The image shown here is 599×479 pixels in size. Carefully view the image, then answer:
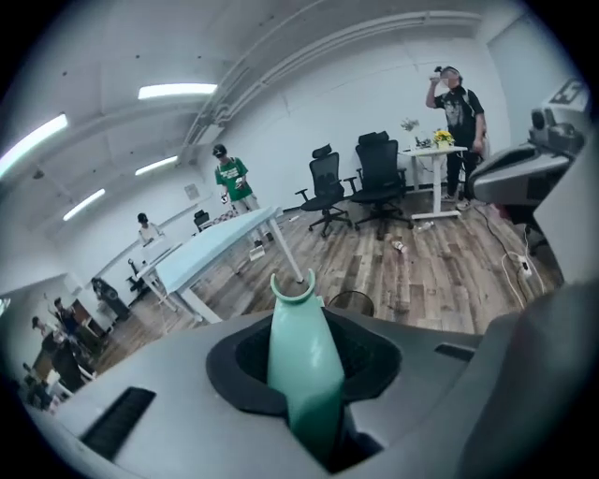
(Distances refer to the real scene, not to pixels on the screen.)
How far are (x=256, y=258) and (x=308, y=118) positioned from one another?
2748mm

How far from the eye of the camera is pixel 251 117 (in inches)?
102.62

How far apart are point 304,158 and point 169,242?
4695 millimetres

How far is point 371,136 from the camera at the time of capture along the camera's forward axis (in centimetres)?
181.3

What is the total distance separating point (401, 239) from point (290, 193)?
274.2cm

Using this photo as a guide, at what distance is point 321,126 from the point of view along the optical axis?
87.43 inches

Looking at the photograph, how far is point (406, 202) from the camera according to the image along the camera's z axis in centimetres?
179.3

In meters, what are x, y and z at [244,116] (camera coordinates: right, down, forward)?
(-1.354, -2.987, 2.645)

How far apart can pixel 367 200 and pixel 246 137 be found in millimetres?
3413

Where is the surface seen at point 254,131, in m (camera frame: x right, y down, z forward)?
(-1.112, -2.588, 2.803)

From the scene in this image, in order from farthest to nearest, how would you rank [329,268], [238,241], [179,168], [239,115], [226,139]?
[179,168] > [226,139] > [239,115] > [329,268] > [238,241]

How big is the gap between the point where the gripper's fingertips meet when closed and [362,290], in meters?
1.02

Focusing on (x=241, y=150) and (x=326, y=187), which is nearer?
(x=326, y=187)

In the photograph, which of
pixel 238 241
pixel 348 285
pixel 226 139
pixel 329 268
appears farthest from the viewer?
pixel 226 139

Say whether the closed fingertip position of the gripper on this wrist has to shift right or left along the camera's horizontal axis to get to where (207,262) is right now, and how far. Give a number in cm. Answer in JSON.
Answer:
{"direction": "left", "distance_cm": 45.1}

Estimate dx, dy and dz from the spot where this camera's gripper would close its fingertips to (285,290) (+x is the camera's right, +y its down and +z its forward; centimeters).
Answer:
(-14.5, 42.8, 116.4)

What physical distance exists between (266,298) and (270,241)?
127.2cm

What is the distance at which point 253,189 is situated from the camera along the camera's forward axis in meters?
3.82

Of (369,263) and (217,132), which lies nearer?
(369,263)

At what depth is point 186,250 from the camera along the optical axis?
953 mm

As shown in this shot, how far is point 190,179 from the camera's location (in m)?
4.06

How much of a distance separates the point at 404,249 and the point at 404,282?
33.3 cm

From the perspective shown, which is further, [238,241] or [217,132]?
[217,132]

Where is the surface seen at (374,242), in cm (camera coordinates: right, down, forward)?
(76.1, 3.6, 134.9)

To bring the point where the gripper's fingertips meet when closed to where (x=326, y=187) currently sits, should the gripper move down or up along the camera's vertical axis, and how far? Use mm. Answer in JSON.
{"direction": "up", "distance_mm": 815}

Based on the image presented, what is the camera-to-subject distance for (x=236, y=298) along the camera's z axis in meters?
1.41

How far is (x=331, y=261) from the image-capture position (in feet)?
4.53
